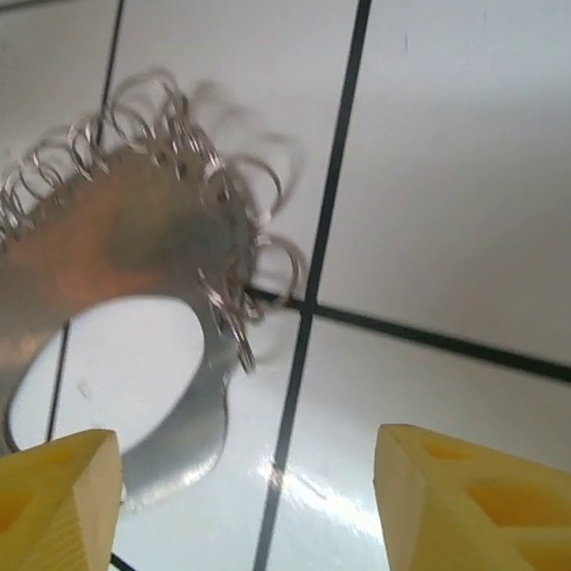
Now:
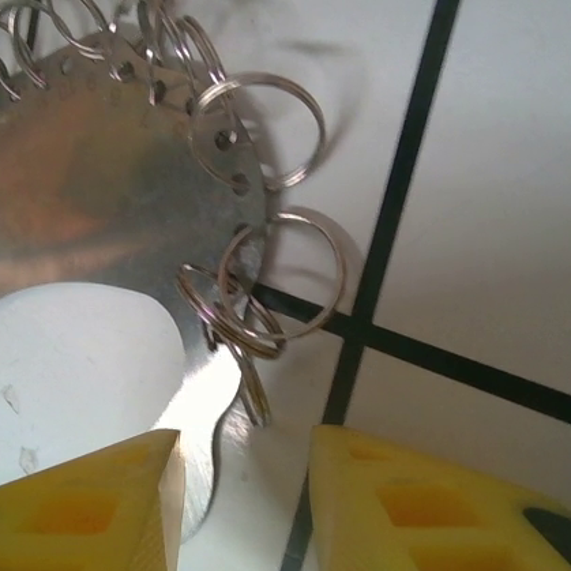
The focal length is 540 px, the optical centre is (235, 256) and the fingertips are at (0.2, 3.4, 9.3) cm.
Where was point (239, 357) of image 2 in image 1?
[238, 334]
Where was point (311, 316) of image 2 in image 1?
[280, 301]
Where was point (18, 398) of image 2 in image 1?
[89, 389]
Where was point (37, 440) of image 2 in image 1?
[103, 419]
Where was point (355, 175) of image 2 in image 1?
[300, 212]
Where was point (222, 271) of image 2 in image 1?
[225, 279]
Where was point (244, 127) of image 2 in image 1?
[234, 187]
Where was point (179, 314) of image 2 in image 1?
[199, 310]
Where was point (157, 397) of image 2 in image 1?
[185, 370]
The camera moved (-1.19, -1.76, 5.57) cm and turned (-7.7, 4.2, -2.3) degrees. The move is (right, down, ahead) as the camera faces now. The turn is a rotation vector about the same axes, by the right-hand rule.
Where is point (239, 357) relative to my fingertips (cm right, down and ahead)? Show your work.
Same point in image 1: (238, 334)
Lens distortion: small
Corrected for the turn = (238, 334) rotated by (7.7, -4.2, 2.3) degrees = (197, 260)
Shift in y = 260 − 357 = -97 px
Pixels from centre = 260 − 256 = 4 px
Depth = (focal length × move down − pixels from centre × move ahead) ÷ shift = (540 × (-1.76) − 4 × 5.57) ÷ (-97) = (-950.4 − 22.28) ÷ (-97) = -972.68 ÷ (-97) = 10.0 cm
Right of the camera = (x − centre x) × depth ÷ focal length = (239 − 235) × 10.0 ÷ 540 = 0.1 cm
Down from the camera = (y − centre y) × depth ÷ focal length = (357 − 256) × 10.0 ÷ 540 = 1.9 cm
From the fingertips = (right, down, depth) − fingertips = (0.1, 1.9, 10.0) − (0.2, 3.4, 9.3) = (-0.1, -1.5, 0.7) cm
Would the fingertips close on that exact spot? maybe
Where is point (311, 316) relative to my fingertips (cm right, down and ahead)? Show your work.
Same point in image 1: (280, 301)
Lens distortion: small
Corrected for the turn = (280, 301) rotated by (7.7, -4.2, 2.3) degrees = (240, 229)
Shift in y = 229 − 316 = -87 px
Pixels from centre = 229 − 256 = -27 px
Depth = (focal length × move down − pixels from centre × move ahead) ÷ shift = (540 × (-1.76) − (-27) × 5.57) ÷ (-87) = (-950.4 − (-150.39)) ÷ (-87) = -800.01 ÷ (-87) = 9.2 cm
Right of the camera = (x − centre x) × depth ÷ focal length = (311 − 235) × 9.2 ÷ 540 = 1.3 cm
Down from the camera = (y − centre y) × depth ÷ focal length = (316 − 256) × 9.2 ÷ 540 = 1.0 cm
From the fingertips = (right, down, depth) − fingertips = (1.3, 1.0, 9.2) − (0.2, 3.4, 9.3) = (1.1, -2.4, -0.1) cm
Would the fingertips close on that exact spot? no
